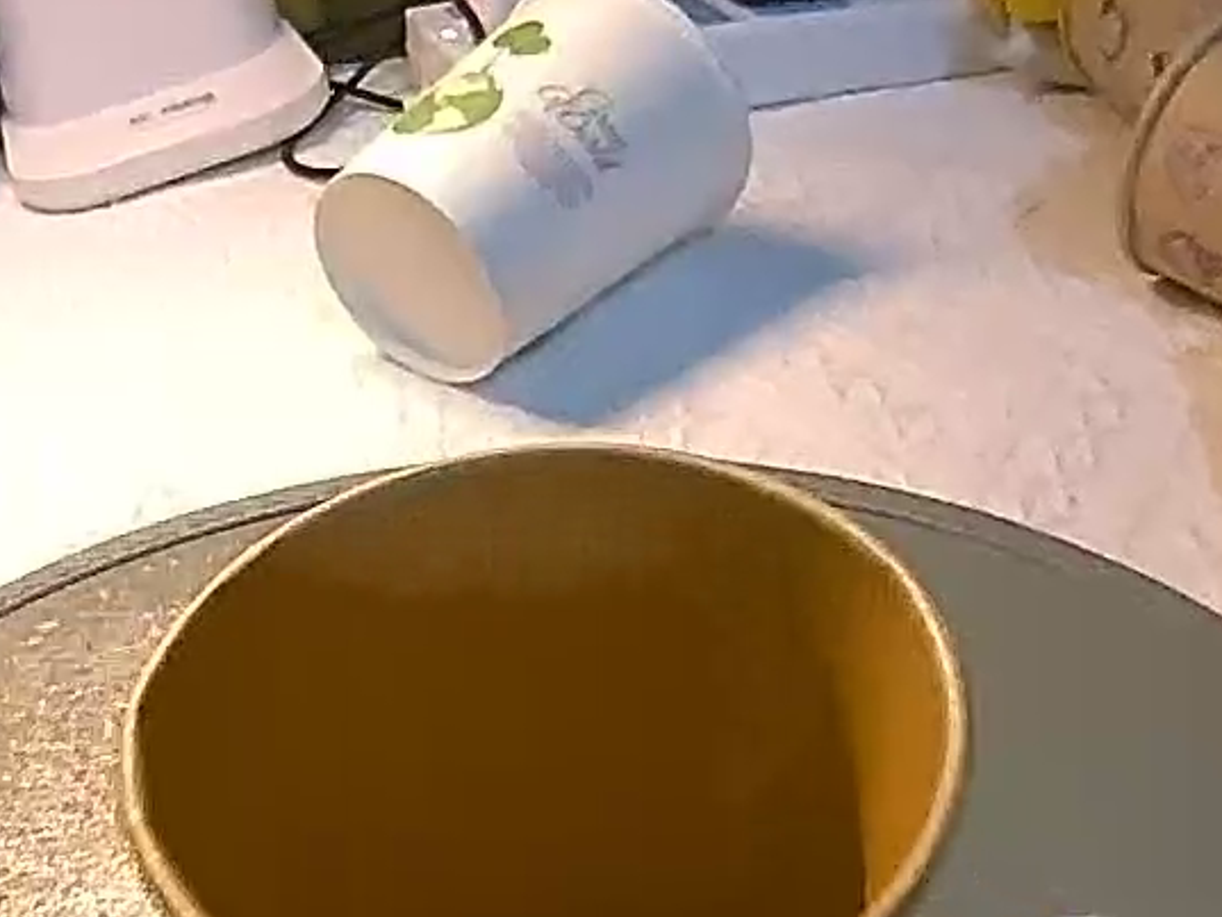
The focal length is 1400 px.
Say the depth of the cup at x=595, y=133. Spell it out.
twenty-nine centimetres
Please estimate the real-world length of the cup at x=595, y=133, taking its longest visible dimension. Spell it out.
ten centimetres
